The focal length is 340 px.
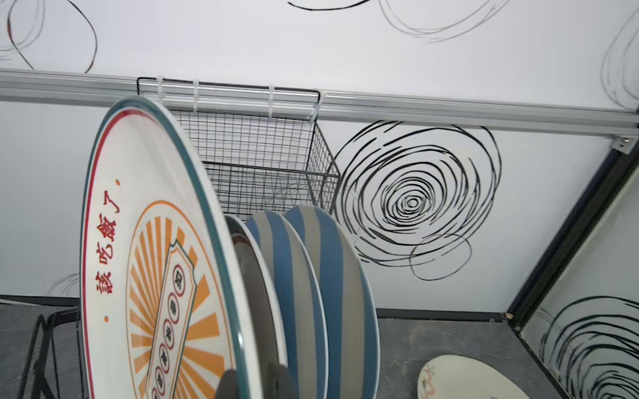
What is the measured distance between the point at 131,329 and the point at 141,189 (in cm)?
8.3

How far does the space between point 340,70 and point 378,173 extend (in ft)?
0.626

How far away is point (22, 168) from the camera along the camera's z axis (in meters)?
0.493

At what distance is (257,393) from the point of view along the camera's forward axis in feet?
0.248

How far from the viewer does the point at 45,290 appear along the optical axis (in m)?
0.617

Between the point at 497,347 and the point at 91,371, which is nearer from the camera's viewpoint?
the point at 91,371

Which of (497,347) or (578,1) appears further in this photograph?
(497,347)

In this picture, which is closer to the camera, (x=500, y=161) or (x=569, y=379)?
(x=500, y=161)

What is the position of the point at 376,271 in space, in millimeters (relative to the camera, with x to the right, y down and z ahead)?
(109, 139, 744)

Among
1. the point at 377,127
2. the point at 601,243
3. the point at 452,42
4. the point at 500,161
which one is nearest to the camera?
the point at 452,42

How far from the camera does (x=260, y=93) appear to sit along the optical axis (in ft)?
1.545

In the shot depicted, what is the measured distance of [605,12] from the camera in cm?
55.0

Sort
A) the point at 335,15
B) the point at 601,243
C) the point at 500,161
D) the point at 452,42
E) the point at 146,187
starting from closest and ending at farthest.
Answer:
the point at 146,187, the point at 335,15, the point at 452,42, the point at 500,161, the point at 601,243

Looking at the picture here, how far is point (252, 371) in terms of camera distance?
0.248ft

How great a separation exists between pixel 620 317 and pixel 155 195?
0.798 metres

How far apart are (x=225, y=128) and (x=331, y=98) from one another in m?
0.163

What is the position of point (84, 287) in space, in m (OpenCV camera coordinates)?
(-0.152, 0.054, 0.196)

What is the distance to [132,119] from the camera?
0.134 m

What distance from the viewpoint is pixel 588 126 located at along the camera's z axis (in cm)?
61.3

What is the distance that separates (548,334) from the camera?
2.635 feet

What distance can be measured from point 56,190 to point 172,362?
548mm

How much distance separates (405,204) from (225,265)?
621 mm

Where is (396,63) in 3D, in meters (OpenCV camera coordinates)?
(0.108, -0.188, 0.525)
